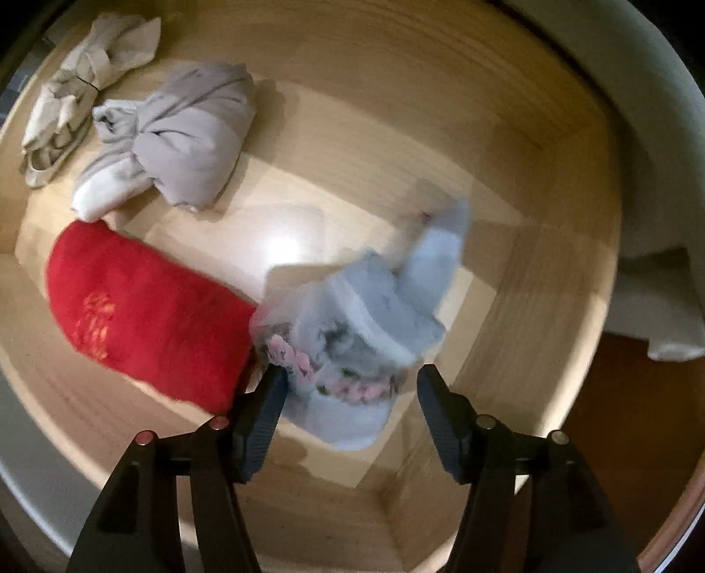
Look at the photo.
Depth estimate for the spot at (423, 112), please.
Estimated at 4.9 inches.
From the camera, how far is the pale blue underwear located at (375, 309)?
It's 3.6 inches away.
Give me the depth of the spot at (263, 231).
Looks like 4.9 inches.
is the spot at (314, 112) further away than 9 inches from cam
Nope
